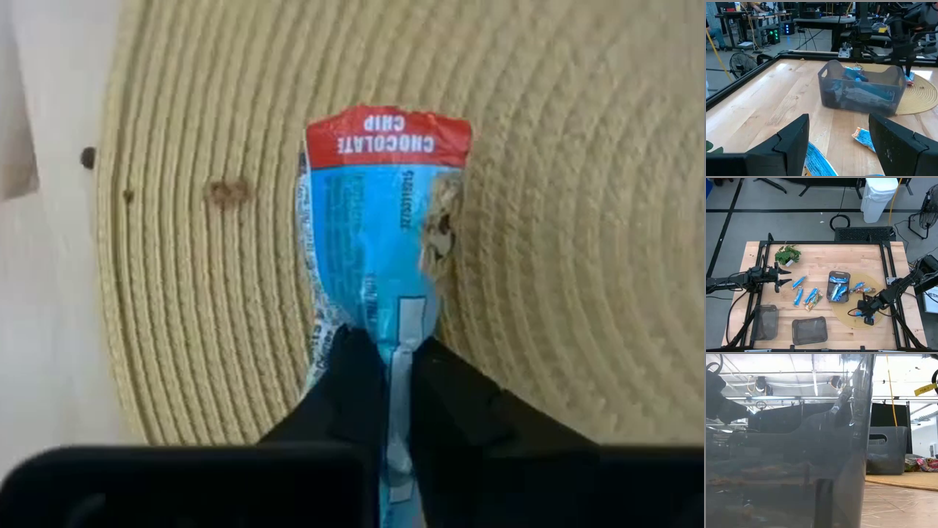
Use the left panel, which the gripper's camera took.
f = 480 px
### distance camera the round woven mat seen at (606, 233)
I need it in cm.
9.3 centimeters

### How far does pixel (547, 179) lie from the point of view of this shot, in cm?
9.5 centimeters

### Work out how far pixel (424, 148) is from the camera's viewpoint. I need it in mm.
82 millimeters

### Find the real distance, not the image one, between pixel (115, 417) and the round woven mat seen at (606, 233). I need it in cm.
12.8 centimeters

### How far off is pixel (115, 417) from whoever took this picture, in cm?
12.8 centimeters

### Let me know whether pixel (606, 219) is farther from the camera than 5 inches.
Nope

